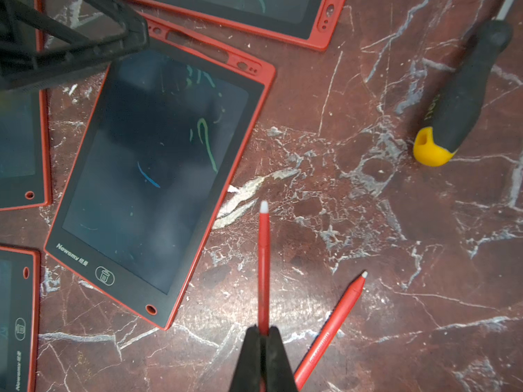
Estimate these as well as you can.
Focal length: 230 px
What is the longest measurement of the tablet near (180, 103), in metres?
That's around 0.226 m.
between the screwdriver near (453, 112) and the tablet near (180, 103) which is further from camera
The tablet is the more distant one.
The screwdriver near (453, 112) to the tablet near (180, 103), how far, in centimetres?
About 19.4 cm, straight-line.
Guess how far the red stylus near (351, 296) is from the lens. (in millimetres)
Roughly 172 mm from the viewpoint.
